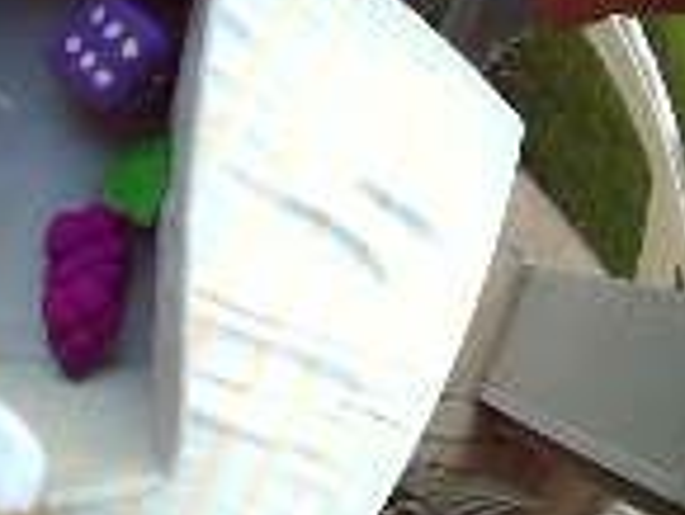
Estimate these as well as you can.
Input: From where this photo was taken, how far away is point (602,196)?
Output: Roughly 2372mm.
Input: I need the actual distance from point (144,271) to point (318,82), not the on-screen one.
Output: Roughly 244mm.
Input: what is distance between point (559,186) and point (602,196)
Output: Roughly 764mm.
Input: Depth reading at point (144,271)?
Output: Roughly 264mm.
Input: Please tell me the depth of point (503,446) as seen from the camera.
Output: Roughly 2151mm.
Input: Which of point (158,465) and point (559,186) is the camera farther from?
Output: Point (559,186).
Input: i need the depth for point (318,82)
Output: Roughly 330mm.
